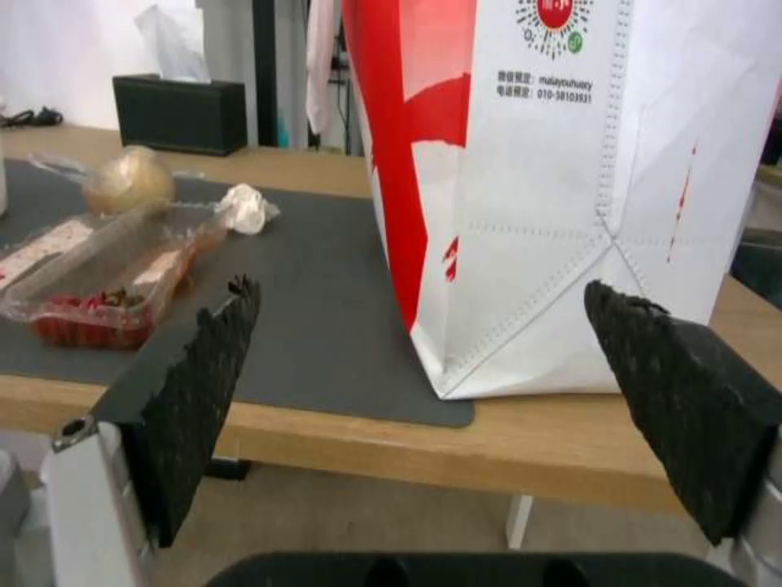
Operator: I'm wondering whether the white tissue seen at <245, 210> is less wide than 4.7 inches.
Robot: Yes
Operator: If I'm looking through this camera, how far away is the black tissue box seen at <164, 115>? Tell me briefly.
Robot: 29.1 inches from the camera.
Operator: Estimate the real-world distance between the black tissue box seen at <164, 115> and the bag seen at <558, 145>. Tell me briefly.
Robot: Just about 29.7 inches.
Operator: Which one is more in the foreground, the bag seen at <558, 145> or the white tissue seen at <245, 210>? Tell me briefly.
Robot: The closer one is the bag.
